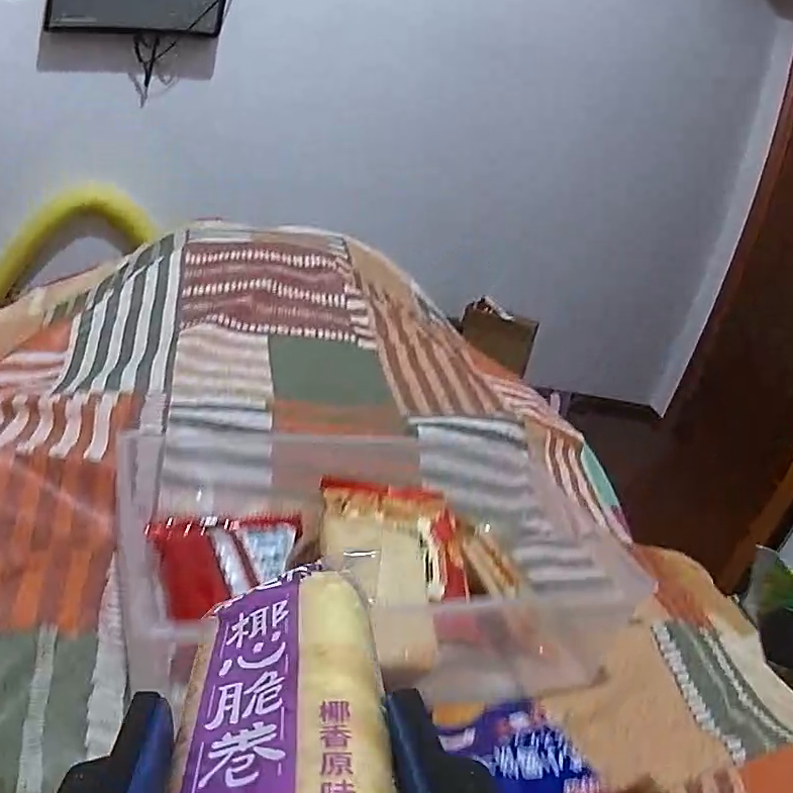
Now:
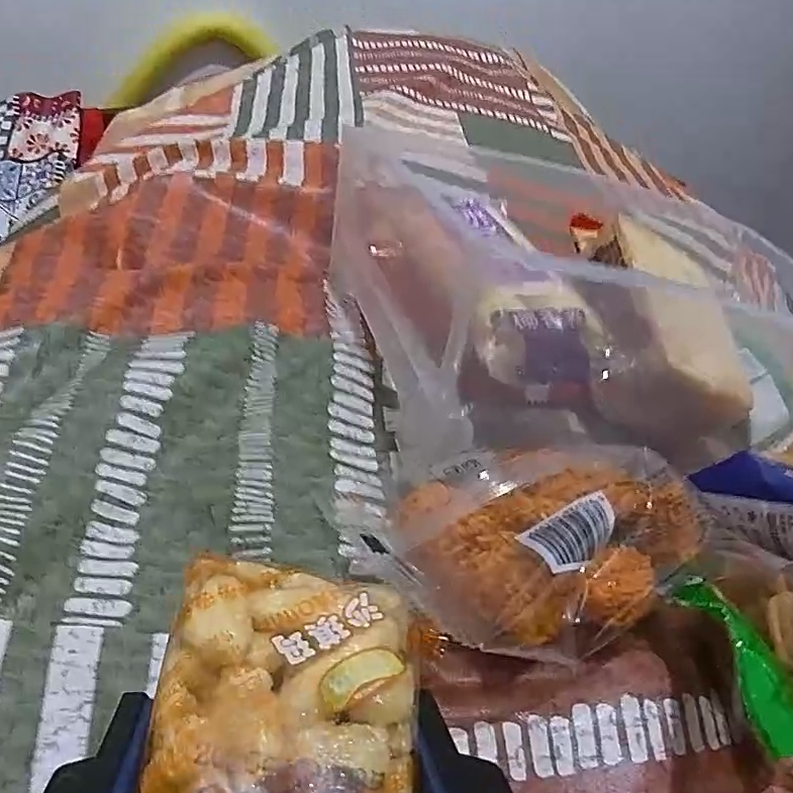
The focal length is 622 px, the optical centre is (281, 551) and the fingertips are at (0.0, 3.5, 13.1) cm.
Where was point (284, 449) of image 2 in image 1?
[53, 737]
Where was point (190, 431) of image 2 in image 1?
out of view
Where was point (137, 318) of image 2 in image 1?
out of view
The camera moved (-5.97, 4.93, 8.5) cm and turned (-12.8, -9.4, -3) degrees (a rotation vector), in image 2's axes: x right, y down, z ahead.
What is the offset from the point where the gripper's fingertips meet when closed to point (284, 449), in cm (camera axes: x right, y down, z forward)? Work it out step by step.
Same point in image 1: (53, 737)
Lens distortion: too large to triangulate
Estimated depth ≈ 18.8 cm
Right of the camera = (x - centre x) * depth / focal length = (284 - 281) * 18.8 / 622 = 0.1 cm
Down from the camera = (y - centre y) * depth / focal length = (449 - 551) * 18.8 / 622 = -3.1 cm
From the fingertips = (right, down, depth) - fingertips = (0.1, -3.1, 18.8) - (0.0, 3.5, 13.1) = (0.1, -6.6, 5.7) cm
Between the fingers? no
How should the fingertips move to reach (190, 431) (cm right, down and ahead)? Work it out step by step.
Same point in image 1: out of view, so can't triangulate
Estimated depth ≈ 18.7 cm
Right of the camera = (x - centre x) * depth / focal length = (190 - 281) * 18.7 / 622 = -2.7 cm
Down from the camera = (y - centre y) * depth / focal length = (431 - 551) * 18.7 / 622 = -3.6 cm
From the fingertips = (right, down, depth) - fingertips = (-2.7, -3.6, 18.7) - (0.0, 3.5, 13.1) = (-2.7, -7.1, 5.6) cm
Between the fingers? no
